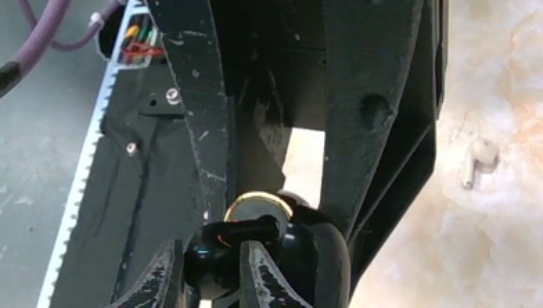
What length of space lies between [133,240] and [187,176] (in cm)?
6.2

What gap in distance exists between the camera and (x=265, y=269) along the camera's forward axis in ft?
0.394

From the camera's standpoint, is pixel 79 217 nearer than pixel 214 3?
No

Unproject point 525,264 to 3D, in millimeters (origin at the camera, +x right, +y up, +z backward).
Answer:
(147, -64, -354)

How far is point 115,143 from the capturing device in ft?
1.584

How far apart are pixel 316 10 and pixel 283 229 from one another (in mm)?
59

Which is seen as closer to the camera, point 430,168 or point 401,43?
point 401,43

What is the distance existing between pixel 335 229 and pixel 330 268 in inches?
0.46

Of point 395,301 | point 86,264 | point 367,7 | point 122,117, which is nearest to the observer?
point 367,7

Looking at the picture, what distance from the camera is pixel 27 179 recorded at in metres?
0.500

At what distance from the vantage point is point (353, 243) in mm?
180

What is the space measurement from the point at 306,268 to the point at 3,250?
40.5cm

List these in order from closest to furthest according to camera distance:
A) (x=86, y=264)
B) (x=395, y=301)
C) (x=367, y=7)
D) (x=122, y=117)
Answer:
1. (x=367, y=7)
2. (x=395, y=301)
3. (x=86, y=264)
4. (x=122, y=117)

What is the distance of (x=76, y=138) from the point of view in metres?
0.502

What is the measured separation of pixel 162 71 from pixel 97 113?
0.224 feet

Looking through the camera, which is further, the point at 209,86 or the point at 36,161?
the point at 36,161

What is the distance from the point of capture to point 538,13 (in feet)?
1.376

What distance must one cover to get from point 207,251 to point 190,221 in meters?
0.297

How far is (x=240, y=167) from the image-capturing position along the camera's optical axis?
0.579 ft

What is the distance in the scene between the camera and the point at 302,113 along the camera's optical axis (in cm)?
20.5

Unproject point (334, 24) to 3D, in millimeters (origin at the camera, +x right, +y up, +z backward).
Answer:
(14, 30, -141)

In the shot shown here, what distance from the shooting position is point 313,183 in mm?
419

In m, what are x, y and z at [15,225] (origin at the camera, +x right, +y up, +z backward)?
(-0.212, -0.059, -0.482)
